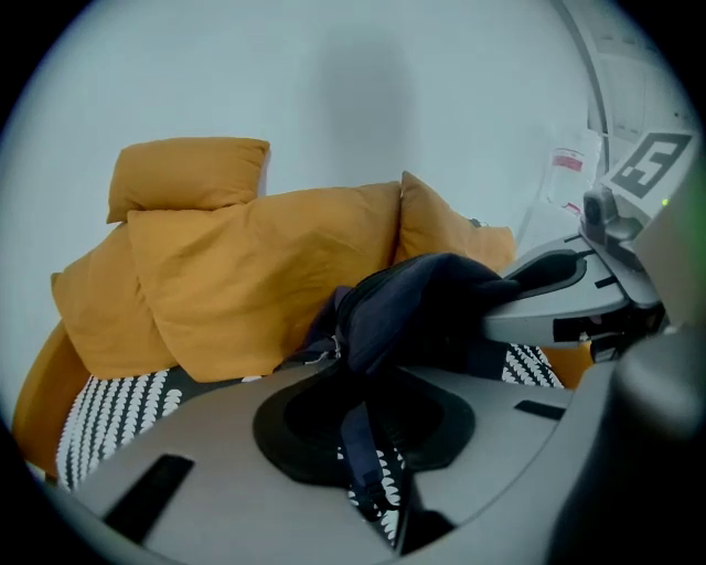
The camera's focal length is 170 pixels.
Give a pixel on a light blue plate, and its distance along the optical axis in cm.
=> Not in view.
Determine whether the orange cushions at pixel <243, 265> or the spot at <394, 210> is closer to the camera.
=> The orange cushions at pixel <243, 265>.
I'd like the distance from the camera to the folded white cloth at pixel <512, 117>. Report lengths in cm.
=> Not in frame.
Guess how far the spot at <218, 206> is from the lens. Report lengths in cm.
=> 22.3 cm.
